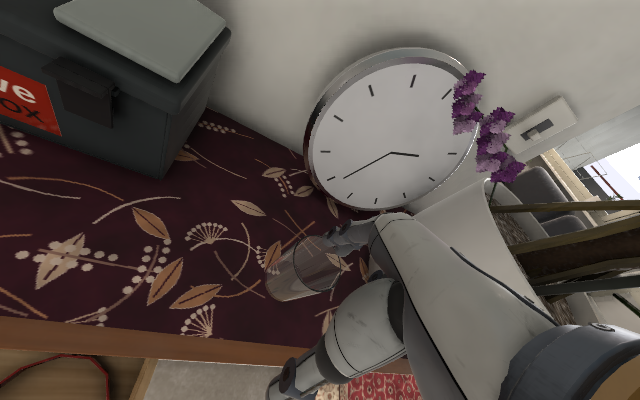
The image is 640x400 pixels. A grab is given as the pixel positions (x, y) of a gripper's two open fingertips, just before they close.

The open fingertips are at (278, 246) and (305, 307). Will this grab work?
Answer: Yes

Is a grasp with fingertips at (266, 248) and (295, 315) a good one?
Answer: No

